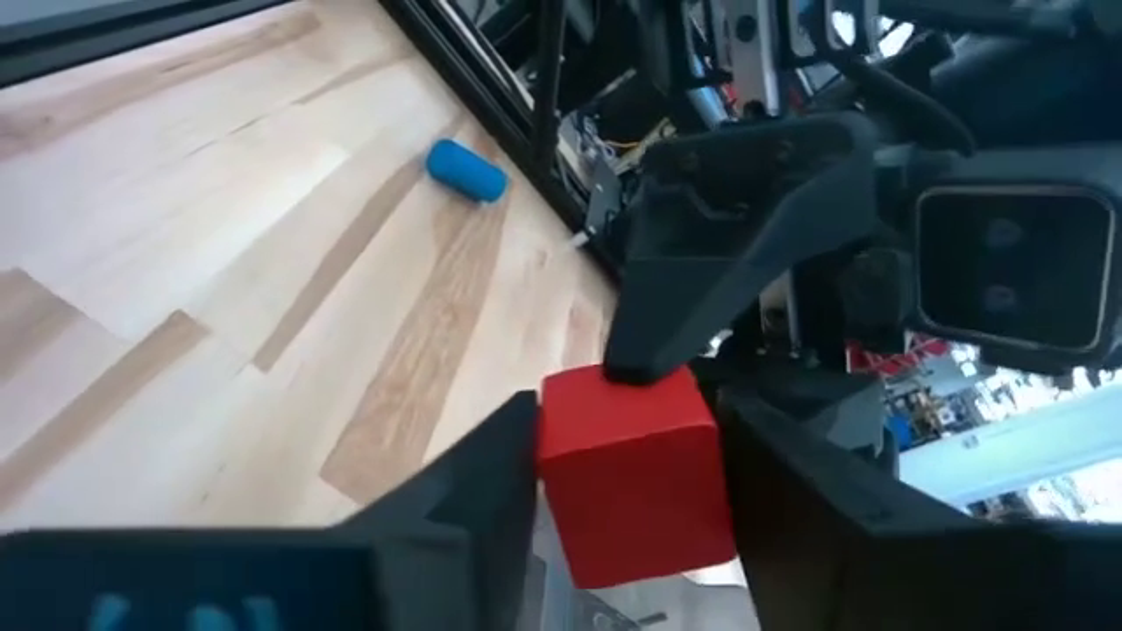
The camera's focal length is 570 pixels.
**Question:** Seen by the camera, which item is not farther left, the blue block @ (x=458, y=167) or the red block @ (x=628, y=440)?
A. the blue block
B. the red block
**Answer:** B

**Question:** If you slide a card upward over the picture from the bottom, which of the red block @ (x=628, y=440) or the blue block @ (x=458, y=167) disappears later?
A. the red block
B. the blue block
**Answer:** B

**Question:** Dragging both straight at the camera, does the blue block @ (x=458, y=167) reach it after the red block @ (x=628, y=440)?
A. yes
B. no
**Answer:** A

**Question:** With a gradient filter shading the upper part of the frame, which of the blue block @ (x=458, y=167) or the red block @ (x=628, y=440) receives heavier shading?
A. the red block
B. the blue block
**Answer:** B

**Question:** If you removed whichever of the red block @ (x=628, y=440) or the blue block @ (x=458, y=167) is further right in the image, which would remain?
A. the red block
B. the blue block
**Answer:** B

